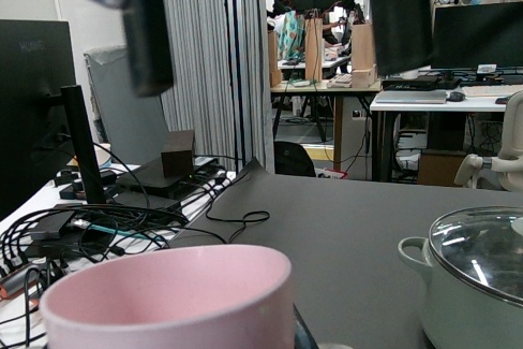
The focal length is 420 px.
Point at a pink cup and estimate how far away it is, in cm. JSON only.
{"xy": [170, 329], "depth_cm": 9.1}
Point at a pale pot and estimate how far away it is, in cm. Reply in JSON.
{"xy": [496, 313], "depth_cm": 41.9}
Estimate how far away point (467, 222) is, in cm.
53.1
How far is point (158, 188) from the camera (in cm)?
103.7
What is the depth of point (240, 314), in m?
0.10
